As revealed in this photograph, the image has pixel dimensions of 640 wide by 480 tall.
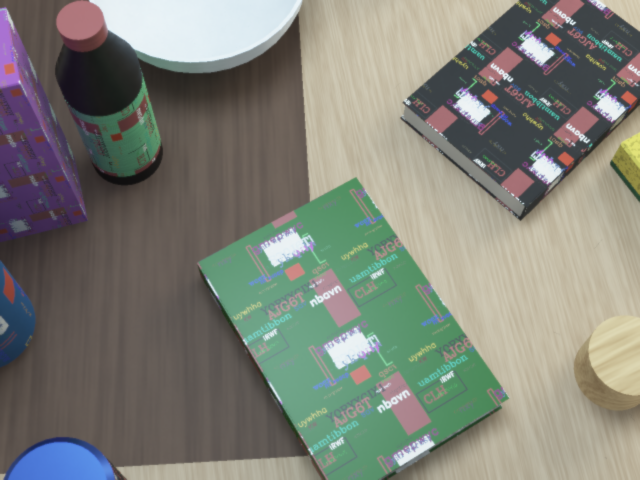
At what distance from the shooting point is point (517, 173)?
0.748 meters

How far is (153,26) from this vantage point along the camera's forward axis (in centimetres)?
82.3

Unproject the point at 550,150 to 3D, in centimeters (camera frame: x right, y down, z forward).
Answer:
(17.8, -6.9, 75.7)

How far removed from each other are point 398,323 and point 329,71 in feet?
0.773

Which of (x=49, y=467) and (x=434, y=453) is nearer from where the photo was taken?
(x=49, y=467)

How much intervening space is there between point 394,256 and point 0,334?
28.0 cm

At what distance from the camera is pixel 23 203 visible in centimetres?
70.5

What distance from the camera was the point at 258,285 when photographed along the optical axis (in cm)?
70.6

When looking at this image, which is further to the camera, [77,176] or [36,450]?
[77,176]

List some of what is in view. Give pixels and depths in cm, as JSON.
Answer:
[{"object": "book", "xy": [350, 337], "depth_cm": 69.1}]

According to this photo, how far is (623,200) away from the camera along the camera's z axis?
767mm

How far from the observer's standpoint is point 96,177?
771 mm

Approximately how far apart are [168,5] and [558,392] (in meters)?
0.449

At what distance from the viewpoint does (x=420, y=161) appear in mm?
780

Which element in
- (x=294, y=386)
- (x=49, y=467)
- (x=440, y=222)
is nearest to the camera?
(x=49, y=467)

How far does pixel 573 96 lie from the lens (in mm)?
776

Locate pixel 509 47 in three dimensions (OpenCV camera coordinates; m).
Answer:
(0.153, -0.156, 0.795)

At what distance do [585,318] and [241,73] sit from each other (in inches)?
13.27
